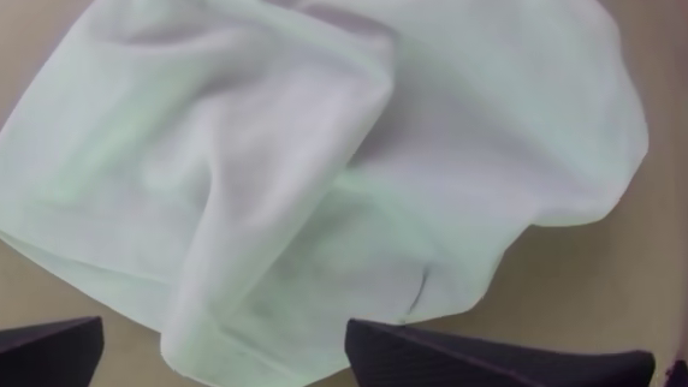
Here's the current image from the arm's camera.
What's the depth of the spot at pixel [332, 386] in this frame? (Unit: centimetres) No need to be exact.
Around 21 cm.
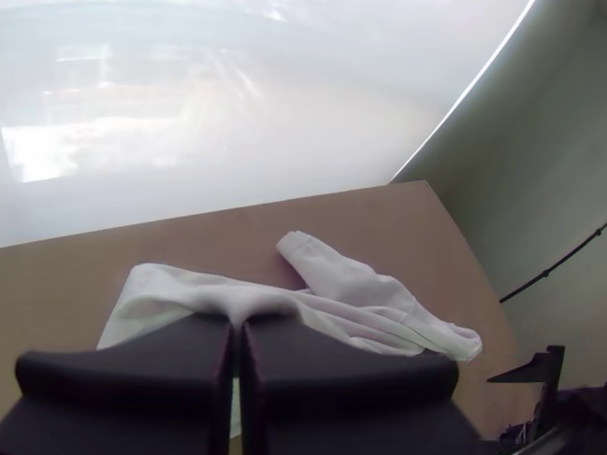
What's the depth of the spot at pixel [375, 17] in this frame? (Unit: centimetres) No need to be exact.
Around 56 cm.
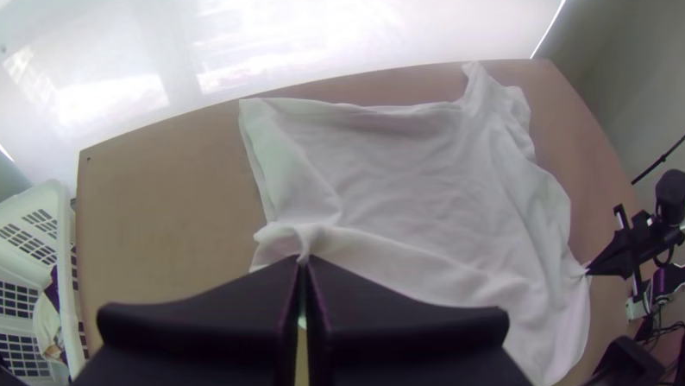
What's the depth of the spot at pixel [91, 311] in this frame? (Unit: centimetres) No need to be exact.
Around 26 cm.
